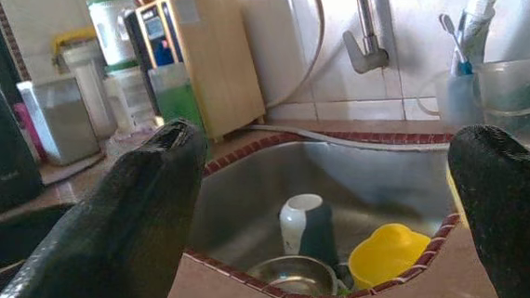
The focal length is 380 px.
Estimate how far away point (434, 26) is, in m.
0.545
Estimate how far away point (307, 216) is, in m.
0.529
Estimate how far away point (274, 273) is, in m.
0.528
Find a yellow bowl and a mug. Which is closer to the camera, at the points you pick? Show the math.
Yellow bowl: at (393, 248), depth ≈ 47.8 cm
Mug: at (304, 217), depth ≈ 52.9 cm
Depths: 47.8 < 52.9
Answer: yellow bowl
